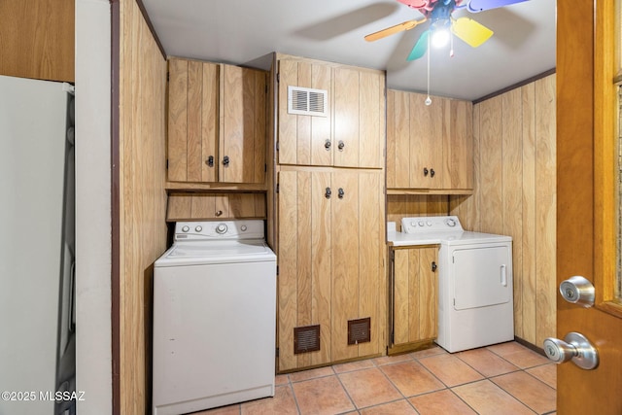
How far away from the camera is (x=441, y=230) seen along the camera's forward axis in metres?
2.94

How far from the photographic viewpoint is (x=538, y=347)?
230cm

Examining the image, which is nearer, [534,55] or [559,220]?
[559,220]

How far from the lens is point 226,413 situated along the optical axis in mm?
1674

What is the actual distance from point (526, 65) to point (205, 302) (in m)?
2.94

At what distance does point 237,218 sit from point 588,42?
2.20 meters

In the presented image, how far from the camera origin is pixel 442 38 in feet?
4.88

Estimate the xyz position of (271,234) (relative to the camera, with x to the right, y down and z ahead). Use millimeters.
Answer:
(-299, 207, 2084)

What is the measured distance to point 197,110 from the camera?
2074mm

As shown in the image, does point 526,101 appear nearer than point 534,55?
No

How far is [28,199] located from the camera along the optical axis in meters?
1.14

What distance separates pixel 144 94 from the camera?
1.50m

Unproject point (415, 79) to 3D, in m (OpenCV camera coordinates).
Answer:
(0.93, -1.14, 2.44)

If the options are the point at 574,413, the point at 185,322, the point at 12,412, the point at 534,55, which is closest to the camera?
the point at 574,413

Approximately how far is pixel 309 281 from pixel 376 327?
0.71 m

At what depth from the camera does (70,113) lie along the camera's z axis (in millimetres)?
1228

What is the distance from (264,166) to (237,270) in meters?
0.90

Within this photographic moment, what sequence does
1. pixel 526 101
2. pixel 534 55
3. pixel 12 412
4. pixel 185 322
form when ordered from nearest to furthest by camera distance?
pixel 12 412 < pixel 185 322 < pixel 534 55 < pixel 526 101

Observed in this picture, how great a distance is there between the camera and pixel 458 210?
3100mm

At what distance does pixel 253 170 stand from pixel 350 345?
1.59m

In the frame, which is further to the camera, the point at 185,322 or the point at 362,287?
the point at 362,287

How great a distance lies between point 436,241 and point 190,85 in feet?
7.73

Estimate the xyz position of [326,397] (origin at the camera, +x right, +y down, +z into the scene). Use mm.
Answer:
(99, 1247, 1807)
